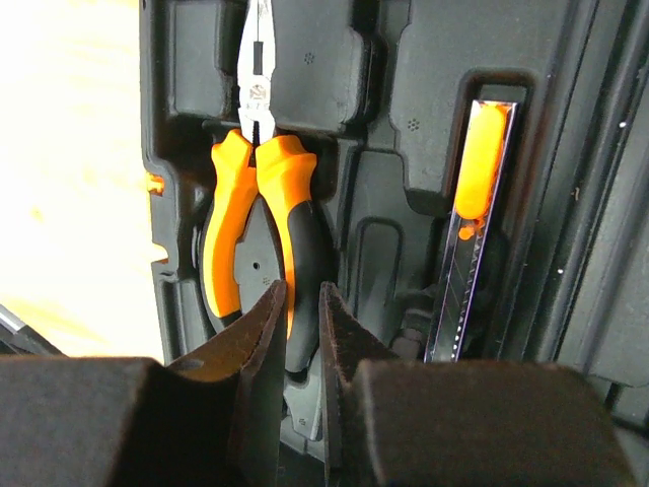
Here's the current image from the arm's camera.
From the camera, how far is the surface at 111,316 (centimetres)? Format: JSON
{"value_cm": 26.8}
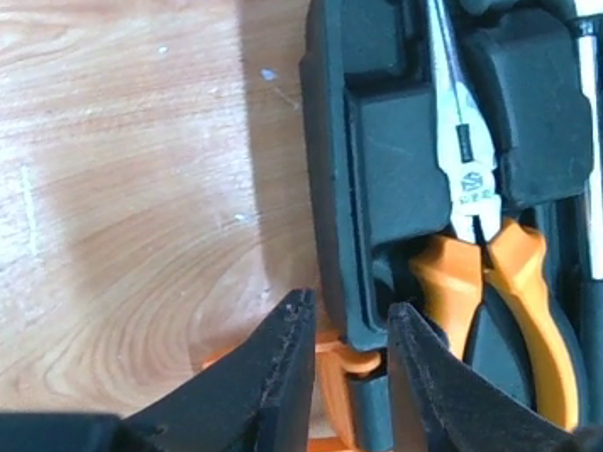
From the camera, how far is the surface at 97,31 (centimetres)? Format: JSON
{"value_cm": 16.8}
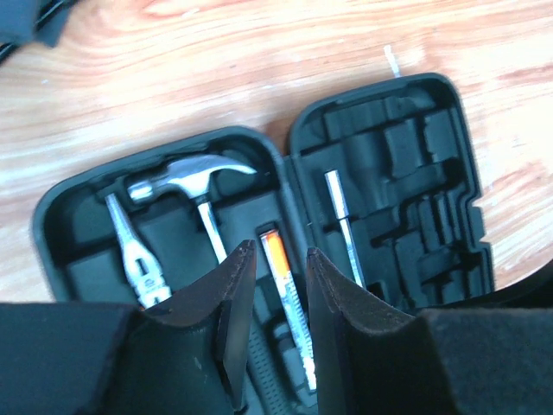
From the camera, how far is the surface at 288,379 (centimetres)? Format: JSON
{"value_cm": 24.1}
